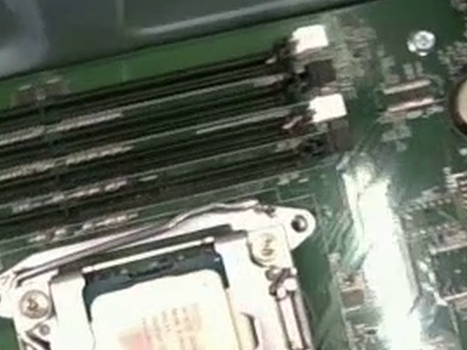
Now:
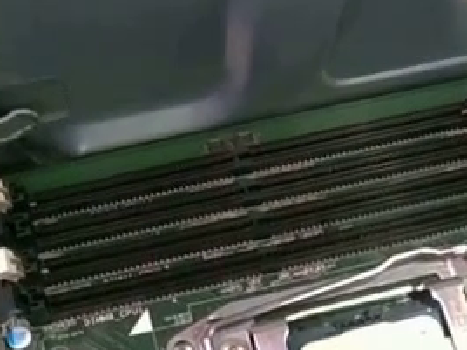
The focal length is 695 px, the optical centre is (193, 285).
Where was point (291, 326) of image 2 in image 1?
[89, 277]
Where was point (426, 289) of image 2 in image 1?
[213, 243]
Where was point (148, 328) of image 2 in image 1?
out of view
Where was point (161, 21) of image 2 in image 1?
out of view
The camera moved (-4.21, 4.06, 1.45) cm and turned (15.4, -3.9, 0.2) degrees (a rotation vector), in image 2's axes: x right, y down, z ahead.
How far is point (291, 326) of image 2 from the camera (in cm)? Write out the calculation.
In image 1: (89, 277)
Lens distortion: small
Without the rotation = (89, 277) rotated by (-15.4, 3.9, -0.2) degrees = (135, 468)
Shift in x = 135 − 291 = -156 px
Pixels from centre = 135 − 193 = -58 px
Depth = (focal length × move right − pixels from centre × move ahead) ÷ shift = (695 × (-4.21) − (-58) × 1.45) ÷ (-156) = (-2925.95 − (-84.1)) ÷ (-156) = -2841.85 ÷ (-156) = 18.2 cm
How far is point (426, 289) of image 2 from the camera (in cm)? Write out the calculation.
In image 1: (213, 243)
Lens distortion: small
Without the rotation = (213, 243) rotated by (-15.4, 3.9, -0.2) degrees = (262, 432)
Shift in x = 262 − 426 = -164 px
Pixels from centre = 262 − 193 = 69 px
Depth = (focal length × move right − pixels from centre × move ahead) ÷ shift = (695 × (-4.21) − 69 × 1.45) ÷ (-164) = (-2925.95 − 100.05) ÷ (-164) = -3026 ÷ (-164) = 18.5 cm
